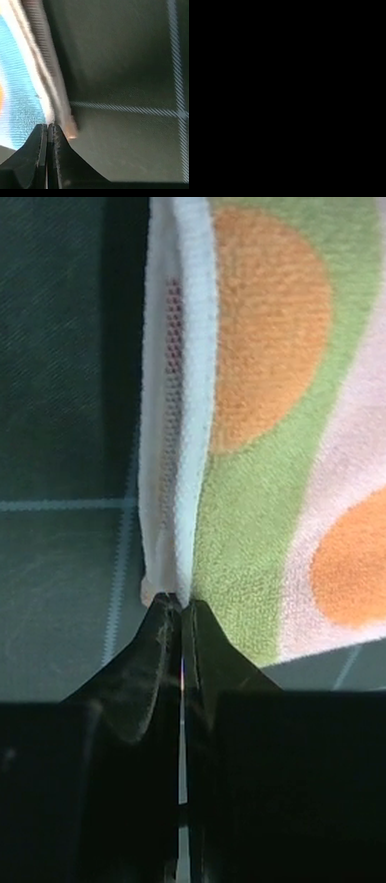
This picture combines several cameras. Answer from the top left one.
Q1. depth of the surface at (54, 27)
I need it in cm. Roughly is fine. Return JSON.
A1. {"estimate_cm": 15}

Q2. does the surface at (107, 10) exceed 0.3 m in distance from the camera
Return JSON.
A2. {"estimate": false}

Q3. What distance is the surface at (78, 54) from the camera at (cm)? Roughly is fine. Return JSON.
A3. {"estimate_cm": 15}

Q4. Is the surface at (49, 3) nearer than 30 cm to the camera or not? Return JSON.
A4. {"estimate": true}

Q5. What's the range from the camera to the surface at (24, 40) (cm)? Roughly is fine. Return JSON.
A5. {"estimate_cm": 14}

